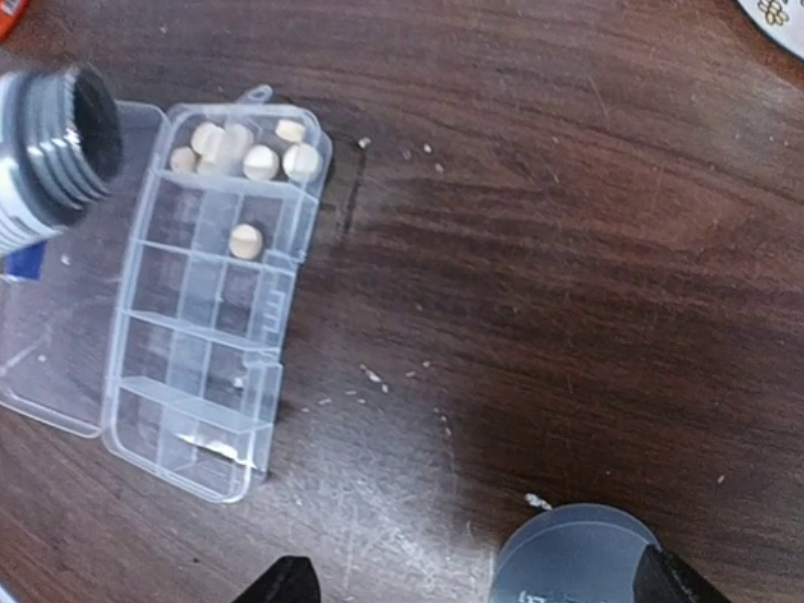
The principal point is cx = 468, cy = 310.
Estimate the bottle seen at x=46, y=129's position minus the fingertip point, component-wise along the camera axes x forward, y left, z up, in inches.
(0.3, 4.5, 4.0)
